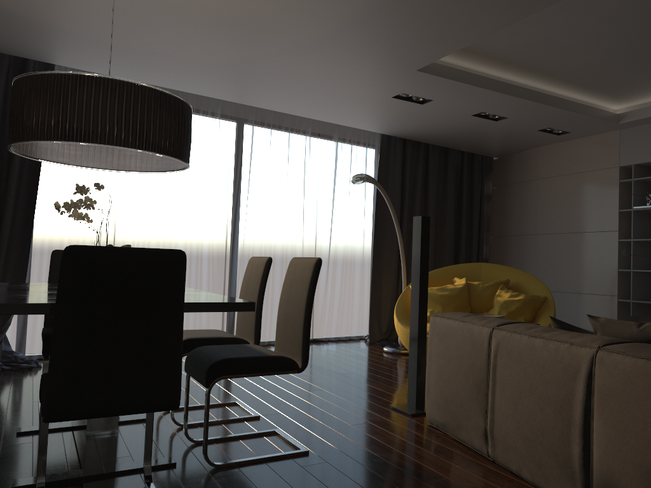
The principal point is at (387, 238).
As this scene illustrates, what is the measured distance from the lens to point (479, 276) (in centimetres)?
584

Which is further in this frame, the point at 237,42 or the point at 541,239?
the point at 541,239

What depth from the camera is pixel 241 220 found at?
6.03m

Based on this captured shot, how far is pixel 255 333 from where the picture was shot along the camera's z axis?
335cm

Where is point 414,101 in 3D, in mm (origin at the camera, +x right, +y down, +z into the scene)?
(261, -1305, 5345)

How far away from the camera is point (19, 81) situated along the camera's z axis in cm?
248

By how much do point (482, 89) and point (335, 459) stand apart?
3398 mm

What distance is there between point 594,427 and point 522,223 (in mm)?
5388

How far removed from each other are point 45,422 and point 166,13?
2.74 meters

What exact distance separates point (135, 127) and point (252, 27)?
157 centimetres

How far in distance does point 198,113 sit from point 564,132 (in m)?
4.02

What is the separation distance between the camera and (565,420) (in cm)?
216

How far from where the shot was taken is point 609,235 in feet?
20.0

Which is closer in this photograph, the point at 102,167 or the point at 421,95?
the point at 102,167

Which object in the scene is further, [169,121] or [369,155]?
[369,155]

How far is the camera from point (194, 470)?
2.47 m

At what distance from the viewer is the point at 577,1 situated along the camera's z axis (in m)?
3.62

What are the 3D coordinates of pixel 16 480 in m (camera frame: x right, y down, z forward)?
(-1.50, 0.98, 2.27)

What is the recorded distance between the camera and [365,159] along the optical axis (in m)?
7.05

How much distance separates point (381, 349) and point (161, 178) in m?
2.93

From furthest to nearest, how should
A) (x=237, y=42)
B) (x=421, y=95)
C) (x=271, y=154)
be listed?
(x=271, y=154)
(x=421, y=95)
(x=237, y=42)

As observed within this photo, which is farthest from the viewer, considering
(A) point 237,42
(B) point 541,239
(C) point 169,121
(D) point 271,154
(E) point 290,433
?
(B) point 541,239

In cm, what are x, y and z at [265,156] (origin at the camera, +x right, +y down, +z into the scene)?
(-135, -91, 622)
